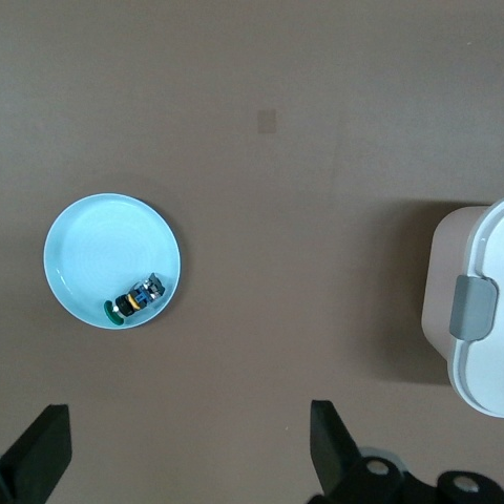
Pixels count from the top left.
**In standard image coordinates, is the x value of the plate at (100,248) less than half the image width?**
yes

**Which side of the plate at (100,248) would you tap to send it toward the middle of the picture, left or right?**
left

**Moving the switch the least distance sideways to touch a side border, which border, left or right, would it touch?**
left

